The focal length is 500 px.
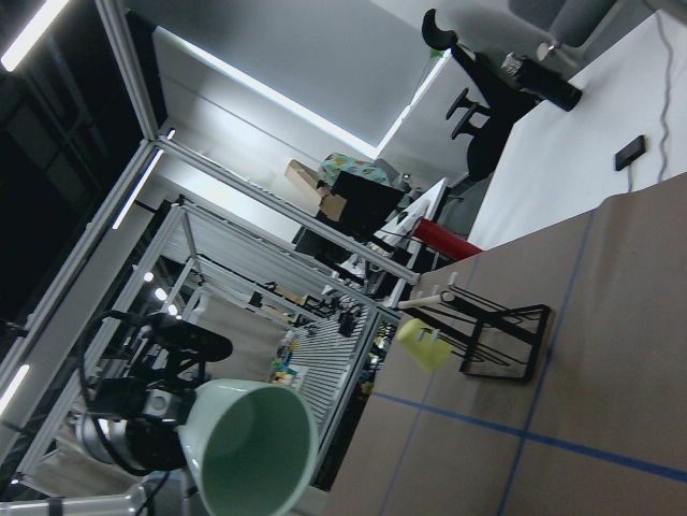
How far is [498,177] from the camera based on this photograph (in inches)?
64.90

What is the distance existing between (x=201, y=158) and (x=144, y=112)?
23.2cm

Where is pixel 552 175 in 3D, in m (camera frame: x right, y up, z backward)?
(0.541, 0.209, -1.285)

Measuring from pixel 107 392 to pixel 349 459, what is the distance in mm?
1118

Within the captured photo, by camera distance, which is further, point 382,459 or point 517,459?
point 382,459

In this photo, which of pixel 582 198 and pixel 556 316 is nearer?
pixel 556 316

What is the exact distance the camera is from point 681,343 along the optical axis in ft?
1.795

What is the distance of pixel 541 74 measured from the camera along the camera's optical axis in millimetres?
1345

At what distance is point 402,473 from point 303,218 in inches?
31.55

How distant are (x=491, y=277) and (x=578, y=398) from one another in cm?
45.8

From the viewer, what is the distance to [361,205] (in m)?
2.398

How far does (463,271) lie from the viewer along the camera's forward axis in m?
1.265

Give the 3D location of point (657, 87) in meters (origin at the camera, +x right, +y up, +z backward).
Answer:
(0.651, 0.350, -1.024)

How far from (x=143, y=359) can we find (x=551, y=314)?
24.80 inches

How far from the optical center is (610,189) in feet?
3.328

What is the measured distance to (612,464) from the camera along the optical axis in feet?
1.821

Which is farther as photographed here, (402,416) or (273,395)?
(402,416)

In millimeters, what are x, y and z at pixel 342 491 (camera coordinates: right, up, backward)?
(-2, -621, -1306)

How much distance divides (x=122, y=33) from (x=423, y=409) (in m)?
0.996

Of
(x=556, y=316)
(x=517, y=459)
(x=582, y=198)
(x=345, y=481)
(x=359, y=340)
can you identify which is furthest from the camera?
(x=359, y=340)

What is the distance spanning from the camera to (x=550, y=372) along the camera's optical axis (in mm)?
742

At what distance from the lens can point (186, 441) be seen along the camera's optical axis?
1.087ft

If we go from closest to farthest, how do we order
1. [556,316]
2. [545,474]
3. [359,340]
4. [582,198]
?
[545,474], [556,316], [582,198], [359,340]
